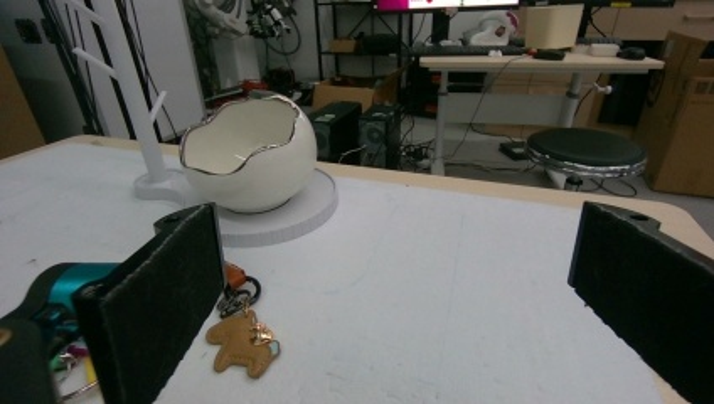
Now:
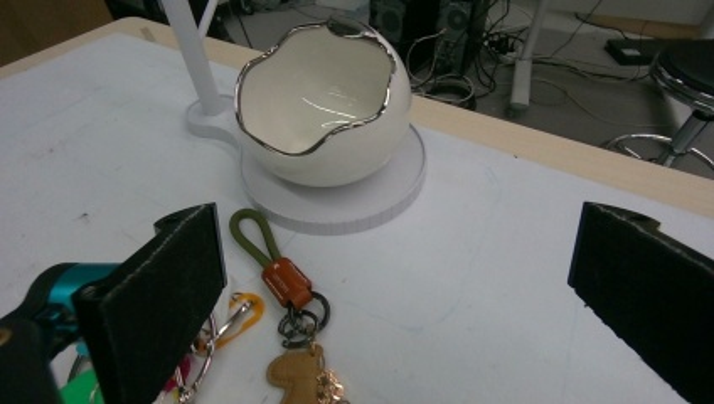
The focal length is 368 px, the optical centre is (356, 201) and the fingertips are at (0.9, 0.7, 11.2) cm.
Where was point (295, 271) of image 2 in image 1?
[231, 265]
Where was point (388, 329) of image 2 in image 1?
[310, 294]
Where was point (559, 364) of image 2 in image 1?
[445, 296]
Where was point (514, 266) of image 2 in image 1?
[409, 247]
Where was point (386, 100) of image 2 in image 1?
[294, 131]
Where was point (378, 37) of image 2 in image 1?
[284, 99]
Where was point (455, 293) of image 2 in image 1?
[363, 267]
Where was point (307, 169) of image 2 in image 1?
[238, 190]
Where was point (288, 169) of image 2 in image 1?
[224, 193]
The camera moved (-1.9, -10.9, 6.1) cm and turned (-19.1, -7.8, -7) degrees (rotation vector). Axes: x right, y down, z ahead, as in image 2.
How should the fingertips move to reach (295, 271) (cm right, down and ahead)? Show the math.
Match in image 1: (231, 265)
Lens distortion: small
With the camera's turn undone = (231, 265) rotated by (19.1, 7.8, 7) degrees = (285, 129)
Parallax in y = 129 − 271 = -142 px
Pixels from centre = 129 − 201 = -72 px
Depth = (focal length × move down − pixels from centre × move ahead) / parallax = (368 × (-10.9) − (-72) × 6.1) / (-142) = (-4011.2 − (-439.2)) / (-142) = -3572 / (-142) = 25.2 cm
Right of the camera = (x − centre x) × depth / focal length = (295 − 356) × 25.2 / 368 = -4.2 cm
Down from the camera = (y − centre y) × depth / focal length = (271 − 201) × 25.2 / 368 = 4.8 cm
From the fingertips = (right, down, depth) − fingertips = (-4.2, 4.8, 25.2) − (0.9, 0.7, 11.2) = (-5.1, 4.1, 14.0) cm
Between the fingers? no
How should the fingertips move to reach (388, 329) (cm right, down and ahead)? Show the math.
Match in image 1: (310, 294)
Lens distortion: small
With the camera's turn undone = (310, 294) rotated by (19.1, 7.8, 7) degrees = (358, 166)
Parallax in y = 166 − 329 = -163 px
Pixels from centre = 166 − 201 = -35 px
Depth = (focal length × move down − pixels from centre × move ahead) / parallax = (368 × (-10.9) − (-35) × 6.1) / (-163) = (-4011.2 − (-213.5)) / (-163) = -3797.7 / (-163) = 23.3 cm
Right of the camera = (x − centre x) × depth / focal length = (388 − 356) × 23.3 / 368 = 2.0 cm
Down from the camera = (y − centre y) × depth / focal length = (329 − 201) × 23.3 / 368 = 8.1 cm
From the fingertips = (right, down, depth) − fingertips = (2.0, 8.1, 23.3) − (0.9, 0.7, 11.2) = (1.1, 7.4, 12.1) cm
Between the fingers? no
